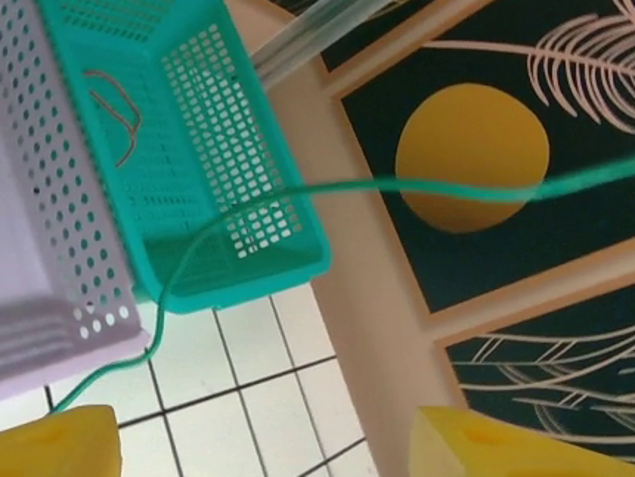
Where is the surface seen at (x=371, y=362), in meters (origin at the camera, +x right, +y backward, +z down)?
(0.068, -0.771, 0.160)

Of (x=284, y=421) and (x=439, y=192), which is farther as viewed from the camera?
(x=439, y=192)

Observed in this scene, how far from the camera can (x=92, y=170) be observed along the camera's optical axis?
40.2 cm

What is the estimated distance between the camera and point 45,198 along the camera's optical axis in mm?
427

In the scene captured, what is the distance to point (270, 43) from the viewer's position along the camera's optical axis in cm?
81.4

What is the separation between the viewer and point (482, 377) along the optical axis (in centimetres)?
70.6

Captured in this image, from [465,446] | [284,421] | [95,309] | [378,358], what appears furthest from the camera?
[378,358]

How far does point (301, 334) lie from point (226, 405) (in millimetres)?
168

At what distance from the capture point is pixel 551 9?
0.66m

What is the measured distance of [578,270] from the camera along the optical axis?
654 mm

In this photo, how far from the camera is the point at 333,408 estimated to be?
2.237ft

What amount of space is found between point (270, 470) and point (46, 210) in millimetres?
318

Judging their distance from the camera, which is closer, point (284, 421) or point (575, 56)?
point (284, 421)

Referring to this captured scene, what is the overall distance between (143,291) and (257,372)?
0.786 ft

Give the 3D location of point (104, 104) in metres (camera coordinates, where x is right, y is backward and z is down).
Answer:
(-0.194, -0.511, -0.122)

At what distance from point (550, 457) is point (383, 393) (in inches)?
27.86

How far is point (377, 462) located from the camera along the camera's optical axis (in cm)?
71.0

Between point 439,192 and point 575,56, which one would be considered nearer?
point 575,56

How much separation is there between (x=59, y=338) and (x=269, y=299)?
0.28 meters

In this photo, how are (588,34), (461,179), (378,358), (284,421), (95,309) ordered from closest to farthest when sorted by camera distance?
1. (95,309)
2. (284,421)
3. (588,34)
4. (461,179)
5. (378,358)

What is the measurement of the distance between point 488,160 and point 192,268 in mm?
366

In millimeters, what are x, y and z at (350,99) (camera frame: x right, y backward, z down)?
(44, -792, -187)

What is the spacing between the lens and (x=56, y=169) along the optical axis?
0.42 metres
